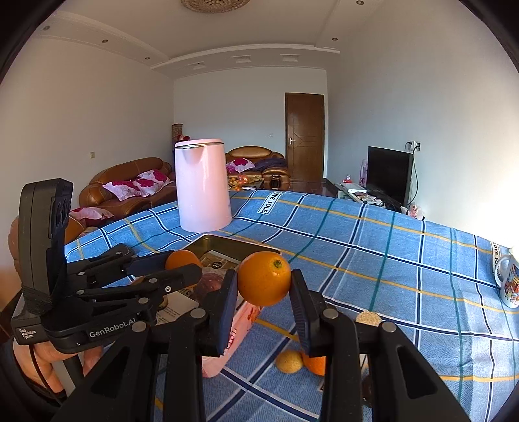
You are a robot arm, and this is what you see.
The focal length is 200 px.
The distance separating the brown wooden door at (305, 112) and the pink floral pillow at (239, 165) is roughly 196.6 cm.
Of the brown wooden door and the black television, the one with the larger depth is the brown wooden door.
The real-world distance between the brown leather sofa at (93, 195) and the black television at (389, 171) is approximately 309.4 cm.
